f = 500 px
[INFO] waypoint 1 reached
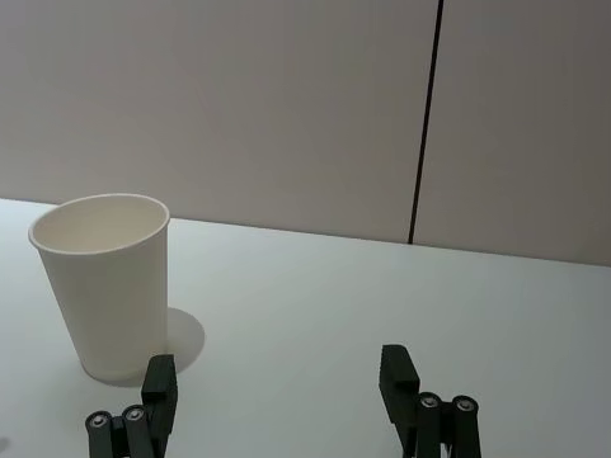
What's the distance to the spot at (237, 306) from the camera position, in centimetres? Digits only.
41.7
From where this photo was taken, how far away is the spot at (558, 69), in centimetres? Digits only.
41.2
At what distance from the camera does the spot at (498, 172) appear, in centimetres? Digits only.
46.3
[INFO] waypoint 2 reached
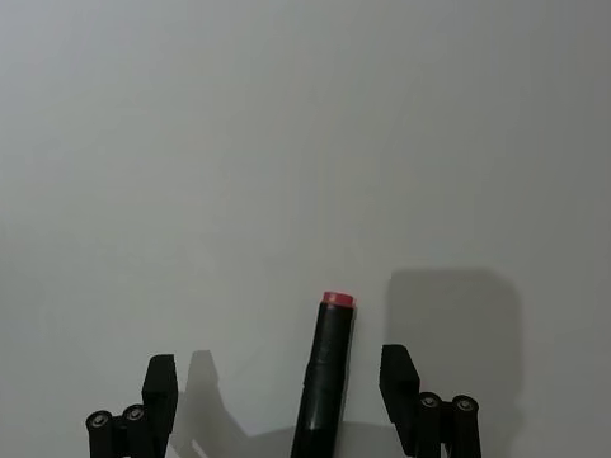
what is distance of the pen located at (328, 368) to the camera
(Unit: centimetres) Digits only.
18.4
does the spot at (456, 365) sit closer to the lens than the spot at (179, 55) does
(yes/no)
Yes.
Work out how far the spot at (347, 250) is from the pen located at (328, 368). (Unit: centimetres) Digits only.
4.9
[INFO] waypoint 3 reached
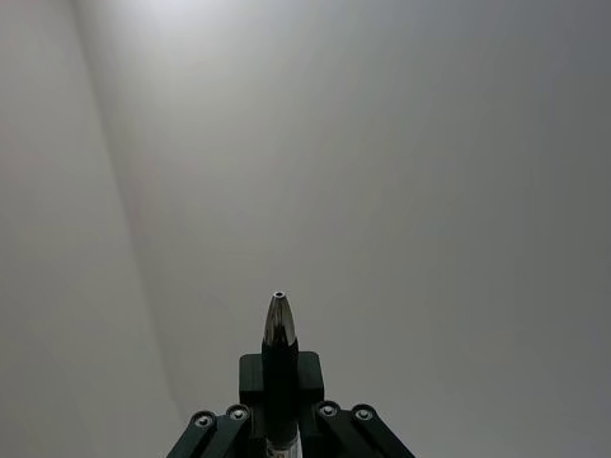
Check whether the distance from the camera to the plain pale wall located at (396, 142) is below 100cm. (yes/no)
Yes.
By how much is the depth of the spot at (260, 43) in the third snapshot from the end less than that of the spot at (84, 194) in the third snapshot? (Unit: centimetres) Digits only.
35.8
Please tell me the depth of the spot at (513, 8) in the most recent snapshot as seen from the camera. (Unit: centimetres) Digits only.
41.6
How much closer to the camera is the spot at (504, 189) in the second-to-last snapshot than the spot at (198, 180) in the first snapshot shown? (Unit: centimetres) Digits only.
31.7
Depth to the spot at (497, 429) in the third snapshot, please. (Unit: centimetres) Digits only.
49.0
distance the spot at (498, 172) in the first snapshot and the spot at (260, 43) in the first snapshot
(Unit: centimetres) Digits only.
24.5
